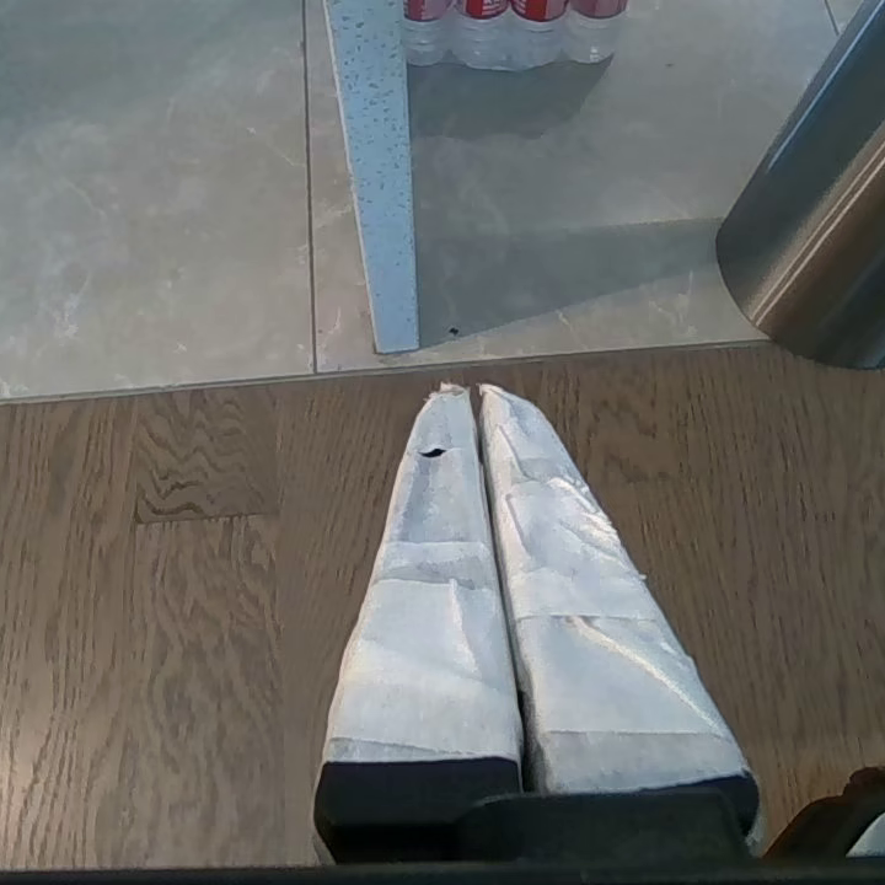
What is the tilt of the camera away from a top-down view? 22 degrees
